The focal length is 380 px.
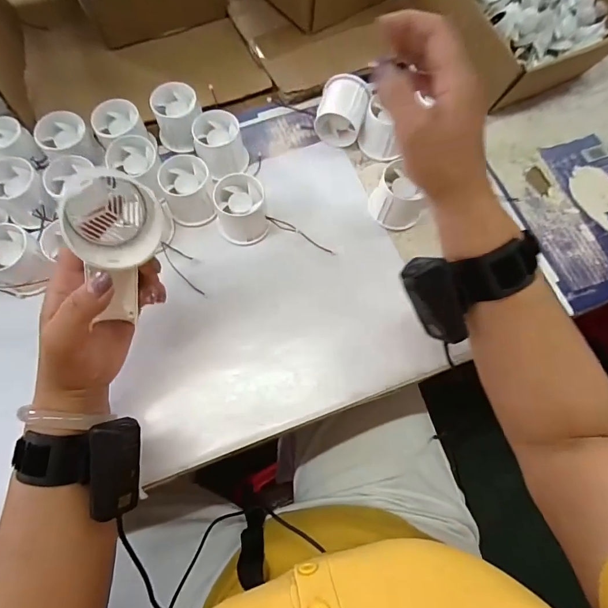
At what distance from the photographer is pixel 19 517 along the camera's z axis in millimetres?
269

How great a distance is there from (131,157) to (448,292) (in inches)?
13.68

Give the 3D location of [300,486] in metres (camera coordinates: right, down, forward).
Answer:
(-0.005, 0.252, 0.515)

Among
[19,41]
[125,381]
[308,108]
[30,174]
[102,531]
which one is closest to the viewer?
[102,531]

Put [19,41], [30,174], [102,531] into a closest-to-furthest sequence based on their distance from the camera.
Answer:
1. [102,531]
2. [30,174]
3. [19,41]

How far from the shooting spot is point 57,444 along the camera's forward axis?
268 mm

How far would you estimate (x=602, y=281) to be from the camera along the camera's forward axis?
1.350ft

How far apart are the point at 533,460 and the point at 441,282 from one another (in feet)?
0.54

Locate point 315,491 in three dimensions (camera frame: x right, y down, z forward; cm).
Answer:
(1.5, 25.6, 51.0)

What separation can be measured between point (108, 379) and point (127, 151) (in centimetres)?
24.6

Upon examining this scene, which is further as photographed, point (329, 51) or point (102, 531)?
point (329, 51)

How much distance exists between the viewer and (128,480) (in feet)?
0.91

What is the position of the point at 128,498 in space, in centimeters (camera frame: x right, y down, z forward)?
(-13.3, 14.8, 28.0)

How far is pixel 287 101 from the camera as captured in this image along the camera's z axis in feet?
1.55

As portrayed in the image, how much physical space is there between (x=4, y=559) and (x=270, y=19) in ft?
2.16

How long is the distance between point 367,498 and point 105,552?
0.28m

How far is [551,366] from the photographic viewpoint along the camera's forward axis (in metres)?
0.30

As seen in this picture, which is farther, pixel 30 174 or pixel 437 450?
pixel 437 450

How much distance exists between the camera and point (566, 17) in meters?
0.49

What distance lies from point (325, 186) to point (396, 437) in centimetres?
33.4

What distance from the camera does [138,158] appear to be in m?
0.41

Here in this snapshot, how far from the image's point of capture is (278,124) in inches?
18.62

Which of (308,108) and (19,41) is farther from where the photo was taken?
(19,41)
